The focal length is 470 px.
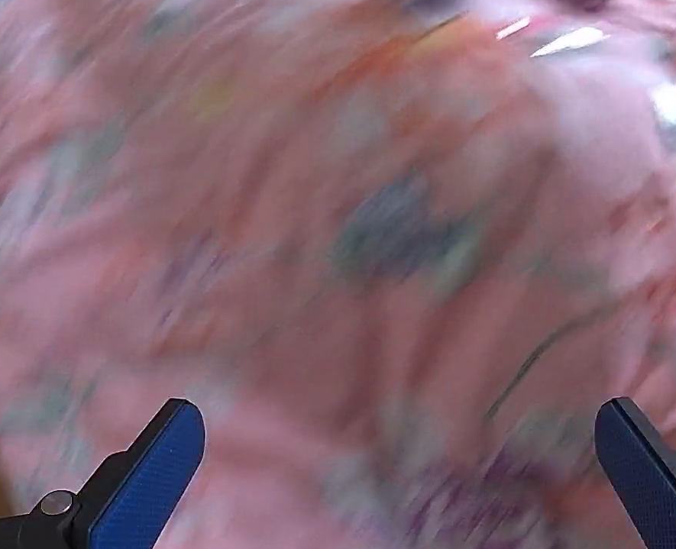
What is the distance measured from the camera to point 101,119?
384 millimetres

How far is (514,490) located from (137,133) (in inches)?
15.27

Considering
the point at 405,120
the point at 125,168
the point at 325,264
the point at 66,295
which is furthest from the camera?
the point at 125,168

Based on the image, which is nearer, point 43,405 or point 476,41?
point 476,41

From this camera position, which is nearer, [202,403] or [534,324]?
[534,324]

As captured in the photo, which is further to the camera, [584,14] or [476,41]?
[584,14]

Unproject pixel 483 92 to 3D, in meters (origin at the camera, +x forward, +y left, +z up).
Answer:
(0.237, -0.078, 0.101)

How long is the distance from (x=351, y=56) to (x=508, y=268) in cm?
15.6

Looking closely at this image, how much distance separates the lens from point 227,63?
1.065ft

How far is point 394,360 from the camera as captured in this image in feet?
0.85

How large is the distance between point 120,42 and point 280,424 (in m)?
0.40

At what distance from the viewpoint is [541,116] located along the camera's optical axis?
22.7 centimetres

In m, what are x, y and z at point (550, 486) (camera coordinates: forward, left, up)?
(0.225, -0.115, -0.120)

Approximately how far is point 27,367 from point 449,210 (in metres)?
0.31

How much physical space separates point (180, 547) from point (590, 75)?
1.226 ft

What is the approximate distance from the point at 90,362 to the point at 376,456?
0.668 ft

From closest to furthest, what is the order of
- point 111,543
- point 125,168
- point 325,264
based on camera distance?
1. point 111,543
2. point 325,264
3. point 125,168

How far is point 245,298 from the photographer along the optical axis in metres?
0.29

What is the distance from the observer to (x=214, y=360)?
28.7cm

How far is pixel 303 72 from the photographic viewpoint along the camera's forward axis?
27.7 centimetres

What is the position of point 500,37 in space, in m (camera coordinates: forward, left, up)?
(0.254, -0.098, 0.149)

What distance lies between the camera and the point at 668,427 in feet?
0.61

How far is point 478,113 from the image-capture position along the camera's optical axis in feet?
0.77
